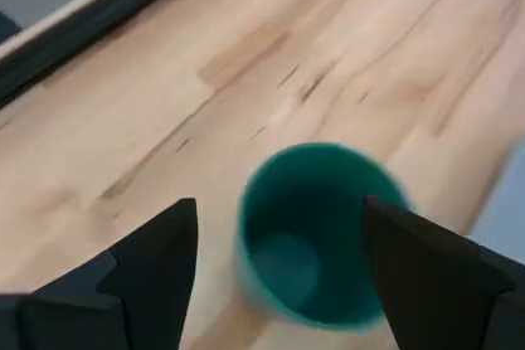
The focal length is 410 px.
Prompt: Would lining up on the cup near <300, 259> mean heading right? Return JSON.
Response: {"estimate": true}

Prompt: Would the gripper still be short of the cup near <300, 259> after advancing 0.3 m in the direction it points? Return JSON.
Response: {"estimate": false}

